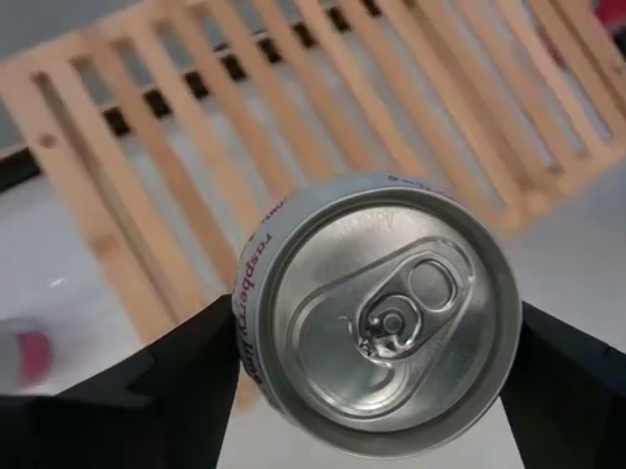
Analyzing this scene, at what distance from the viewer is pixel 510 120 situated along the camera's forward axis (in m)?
0.291

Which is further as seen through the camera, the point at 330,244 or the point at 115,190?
the point at 115,190

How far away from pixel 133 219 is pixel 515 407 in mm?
227

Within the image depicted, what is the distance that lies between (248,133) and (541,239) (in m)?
0.369

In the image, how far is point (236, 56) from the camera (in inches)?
11.02

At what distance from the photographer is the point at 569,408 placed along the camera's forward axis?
0.067 m

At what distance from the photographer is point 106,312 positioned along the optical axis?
1.303 ft

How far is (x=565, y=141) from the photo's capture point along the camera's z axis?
0.971ft

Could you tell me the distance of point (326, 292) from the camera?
0.082 m

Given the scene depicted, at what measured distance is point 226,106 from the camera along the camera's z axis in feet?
0.881

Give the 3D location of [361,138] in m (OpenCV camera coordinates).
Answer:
(0.032, -0.063, 0.279)

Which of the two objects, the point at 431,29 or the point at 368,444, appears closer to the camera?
the point at 368,444

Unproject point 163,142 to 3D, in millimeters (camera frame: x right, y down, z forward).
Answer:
(-92, -57, 260)

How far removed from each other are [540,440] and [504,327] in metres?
0.021

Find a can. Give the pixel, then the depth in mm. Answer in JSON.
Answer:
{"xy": [378, 331], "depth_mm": 82}

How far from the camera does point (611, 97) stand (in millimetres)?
313

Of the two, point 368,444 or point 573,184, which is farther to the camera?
point 573,184

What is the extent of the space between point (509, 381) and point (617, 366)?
0.023 m
